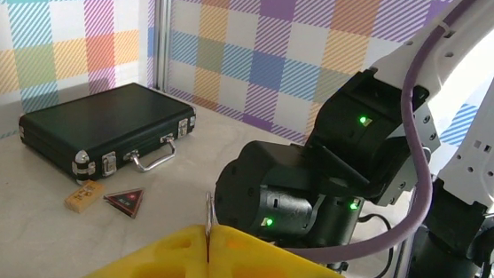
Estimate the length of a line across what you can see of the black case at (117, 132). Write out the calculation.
Real size ≈ 30.9 cm
Edge pixels: (43, 154), (194, 110)
Apparent size = √((194 − 43)² + (154 − 110)²) = 157 px
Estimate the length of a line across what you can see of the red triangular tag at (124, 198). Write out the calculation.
Real size ≈ 5.2 cm
Edge pixels: (110, 194), (140, 204)
Apparent size = √((140 − 110)² + (204 − 194)²) = 32 px
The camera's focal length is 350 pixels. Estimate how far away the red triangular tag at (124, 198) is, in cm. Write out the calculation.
Distance = focal length × real size ÷ apparent size = 350 × 5.2 ÷ 32 = 56.9 cm
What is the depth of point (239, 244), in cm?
8.0
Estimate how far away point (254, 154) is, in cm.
25.4
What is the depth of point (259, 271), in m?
0.072
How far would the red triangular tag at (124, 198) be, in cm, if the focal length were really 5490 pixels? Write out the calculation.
Distance = focal length × real size ÷ apparent size = 5490 × 5.2 ÷ 32 = 892.1 cm
